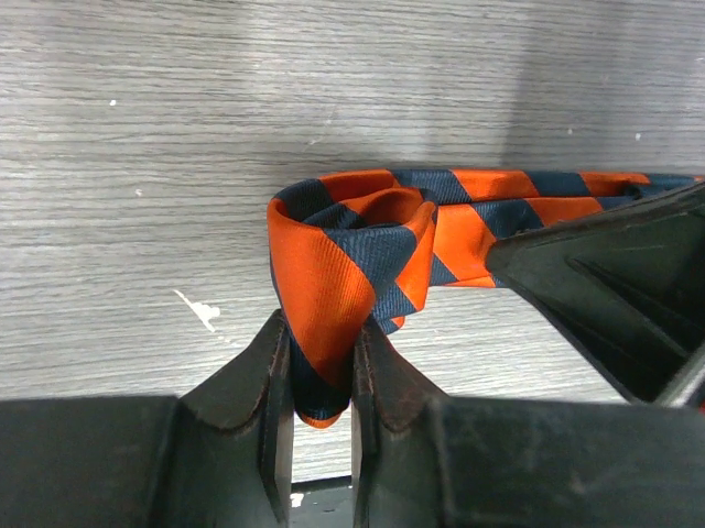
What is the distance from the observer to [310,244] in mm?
108

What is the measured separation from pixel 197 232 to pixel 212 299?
29 mm

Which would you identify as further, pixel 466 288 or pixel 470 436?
pixel 466 288

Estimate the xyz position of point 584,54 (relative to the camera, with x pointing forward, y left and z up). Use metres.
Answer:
(0.189, -0.090, 0.082)

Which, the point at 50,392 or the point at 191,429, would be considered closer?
the point at 191,429

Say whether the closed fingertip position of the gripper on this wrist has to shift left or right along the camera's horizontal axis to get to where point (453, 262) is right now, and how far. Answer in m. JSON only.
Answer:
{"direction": "right", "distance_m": 0.051}

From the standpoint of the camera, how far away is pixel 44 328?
0.172 m

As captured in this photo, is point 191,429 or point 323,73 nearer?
point 191,429

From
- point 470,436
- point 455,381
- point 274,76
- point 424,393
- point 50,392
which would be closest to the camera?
point 470,436

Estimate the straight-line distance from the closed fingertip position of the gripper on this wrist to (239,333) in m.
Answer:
0.060

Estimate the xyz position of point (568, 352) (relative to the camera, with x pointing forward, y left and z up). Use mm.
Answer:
(250, -111, -46)

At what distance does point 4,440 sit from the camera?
3.1 centimetres

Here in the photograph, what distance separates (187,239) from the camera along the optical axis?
174mm

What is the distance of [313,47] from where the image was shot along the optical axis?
0.161 meters

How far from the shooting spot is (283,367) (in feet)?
0.364

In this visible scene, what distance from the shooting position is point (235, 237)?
0.179 m

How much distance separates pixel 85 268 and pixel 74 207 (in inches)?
0.92

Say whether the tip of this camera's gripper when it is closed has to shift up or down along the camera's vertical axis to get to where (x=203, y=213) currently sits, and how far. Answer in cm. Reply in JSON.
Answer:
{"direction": "up", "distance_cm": 3.7}

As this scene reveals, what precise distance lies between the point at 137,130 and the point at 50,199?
0.038 meters

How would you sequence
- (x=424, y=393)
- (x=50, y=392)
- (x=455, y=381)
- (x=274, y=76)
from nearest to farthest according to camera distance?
(x=424, y=393)
(x=274, y=76)
(x=50, y=392)
(x=455, y=381)

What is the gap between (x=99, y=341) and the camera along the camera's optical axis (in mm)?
180

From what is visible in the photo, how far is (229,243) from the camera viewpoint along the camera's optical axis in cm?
18.0

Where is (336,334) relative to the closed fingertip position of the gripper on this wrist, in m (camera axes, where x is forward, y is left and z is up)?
(-0.035, -0.006, 0.002)

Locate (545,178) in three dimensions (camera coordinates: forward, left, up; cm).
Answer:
(19.7, -7.8, 3.5)

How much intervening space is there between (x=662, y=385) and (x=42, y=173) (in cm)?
20.9

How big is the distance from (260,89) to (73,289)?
100mm

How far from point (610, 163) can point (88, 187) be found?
0.689 feet
